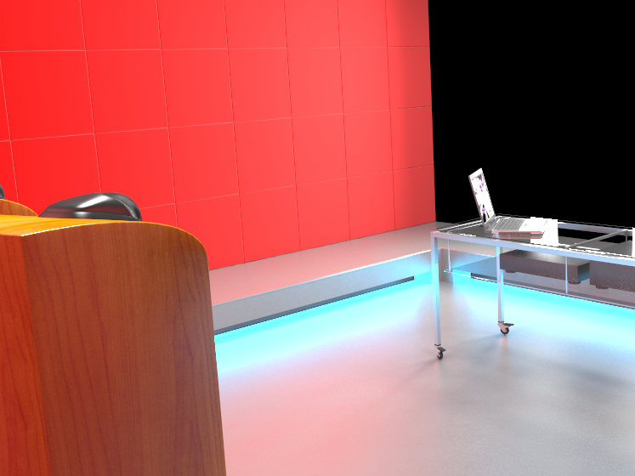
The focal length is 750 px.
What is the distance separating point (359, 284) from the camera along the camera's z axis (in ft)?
16.5

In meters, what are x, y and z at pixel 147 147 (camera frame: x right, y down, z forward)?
(-1.09, -0.58, 4.83)

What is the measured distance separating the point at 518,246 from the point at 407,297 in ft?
5.84

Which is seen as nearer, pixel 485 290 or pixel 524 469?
pixel 524 469

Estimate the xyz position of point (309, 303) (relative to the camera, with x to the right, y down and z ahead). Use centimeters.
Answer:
(-5, 41, 478)

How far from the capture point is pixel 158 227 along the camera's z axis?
29.7 inches

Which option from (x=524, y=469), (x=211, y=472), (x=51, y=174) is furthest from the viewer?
(x=51, y=174)

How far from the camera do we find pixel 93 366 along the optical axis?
0.69m

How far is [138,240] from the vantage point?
0.73 metres

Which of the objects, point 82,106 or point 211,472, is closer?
point 211,472

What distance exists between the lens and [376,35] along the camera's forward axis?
5.93 metres

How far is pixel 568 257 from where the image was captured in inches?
141

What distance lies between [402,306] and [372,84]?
195cm

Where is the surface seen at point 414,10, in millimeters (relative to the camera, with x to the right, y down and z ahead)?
(798, -1872, 6165)

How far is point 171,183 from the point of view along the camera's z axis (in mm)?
4968

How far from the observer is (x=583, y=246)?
10.7 ft

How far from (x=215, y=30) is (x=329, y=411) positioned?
2.83m

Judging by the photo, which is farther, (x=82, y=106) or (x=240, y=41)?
(x=240, y=41)

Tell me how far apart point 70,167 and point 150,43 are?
3.10 ft

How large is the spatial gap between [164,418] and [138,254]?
175 mm

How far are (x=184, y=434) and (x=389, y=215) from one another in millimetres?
5504

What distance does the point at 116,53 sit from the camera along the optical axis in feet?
15.2

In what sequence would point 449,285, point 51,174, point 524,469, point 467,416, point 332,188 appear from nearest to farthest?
point 524,469 → point 467,416 → point 51,174 → point 449,285 → point 332,188
